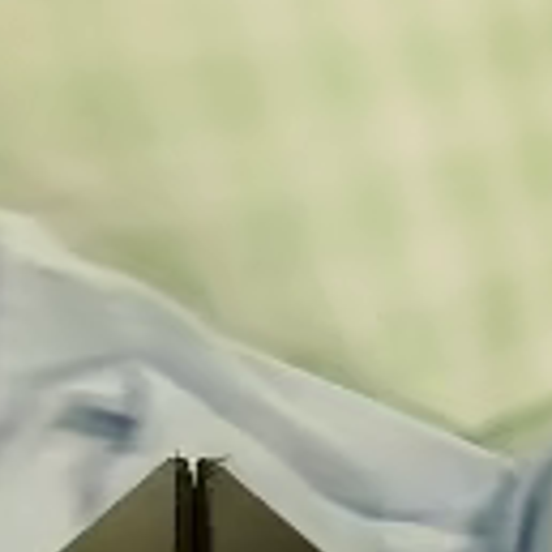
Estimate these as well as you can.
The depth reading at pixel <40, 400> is 459 mm.
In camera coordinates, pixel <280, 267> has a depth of 544 mm.
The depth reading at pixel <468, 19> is 636 mm.
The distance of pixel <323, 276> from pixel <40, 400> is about 176 mm.
